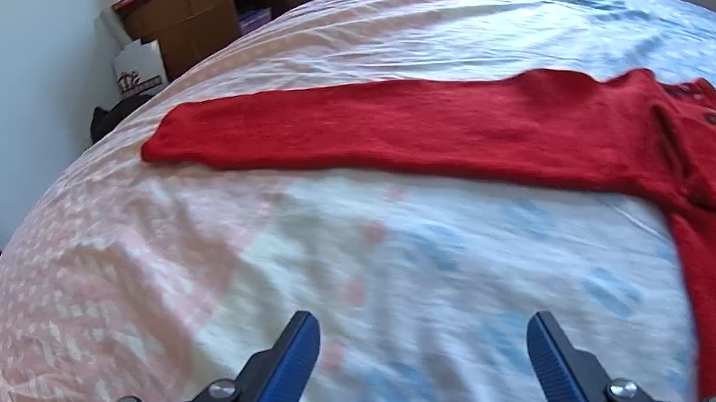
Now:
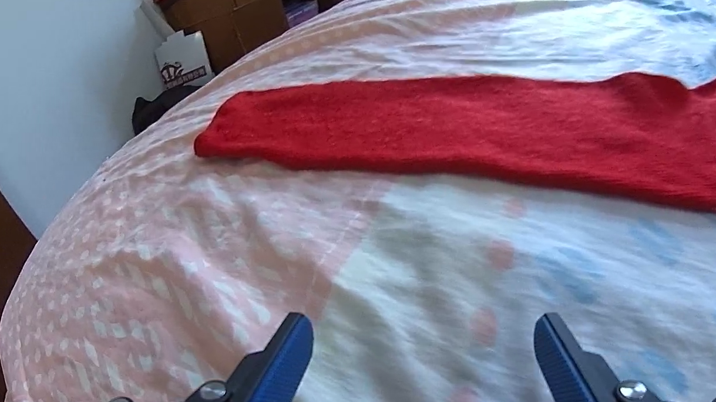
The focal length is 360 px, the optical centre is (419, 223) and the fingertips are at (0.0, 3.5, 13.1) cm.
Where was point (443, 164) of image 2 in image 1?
[339, 160]
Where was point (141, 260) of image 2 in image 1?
[96, 250]
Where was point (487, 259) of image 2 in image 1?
[362, 235]
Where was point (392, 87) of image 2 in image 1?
[310, 95]
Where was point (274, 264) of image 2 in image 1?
[197, 247]
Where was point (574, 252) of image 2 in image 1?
[441, 228]
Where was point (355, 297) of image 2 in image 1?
[255, 268]
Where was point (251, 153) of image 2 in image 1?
[186, 157]
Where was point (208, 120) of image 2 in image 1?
[153, 129]
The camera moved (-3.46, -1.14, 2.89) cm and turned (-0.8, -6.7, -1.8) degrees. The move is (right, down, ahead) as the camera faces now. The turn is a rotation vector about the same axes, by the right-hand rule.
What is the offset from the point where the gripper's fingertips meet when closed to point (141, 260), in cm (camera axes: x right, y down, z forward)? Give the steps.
Same point in image 1: (96, 250)
Lens distortion: too large to triangulate
Estimated depth ~ 16.3 cm
Right of the camera ~ -16.2 cm
Down from the camera ~ 2.1 cm
Offset = (right, down, depth) - fingertips = (-16.2, 2.1, 16.3) - (0.0, 3.5, 13.1) = (-16.2, -1.4, 3.2) cm
If I closed now, would that point be between the fingertips? no
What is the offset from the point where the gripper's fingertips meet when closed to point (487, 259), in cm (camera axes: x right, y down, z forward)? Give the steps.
Same point in image 1: (362, 235)
Lens distortion: small
Corrected for the turn = (362, 235) rotated by (0.8, 6.7, 1.8) degrees = (404, 229)
Parallax in x = 404 - 487 = -83 px
Pixels from centre = 404 - 419 = -15 px
Depth = (focal length * move right - pixels from centre * move ahead) / parallax = (360 * (-3.46) - (-15) * 2.89) / (-83) = (-1245.6 - (-43.35)) / (-83) = -1202.25 / (-83) = 14.5 cm
Right of the camera = (x - centre x) * depth / focal length = (487 - 419) * 14.5 / 360 = 2.7 cm
Down from the camera = (y - centre y) * depth / focal length = (259 - 223) * 14.5 / 360 = 1.4 cm
Offset = (right, down, depth) - fingertips = (2.7, 1.4, 14.5) - (0.0, 3.5, 13.1) = (2.7, -2.1, 1.4) cm
If I closed now, would that point be between the fingertips? no
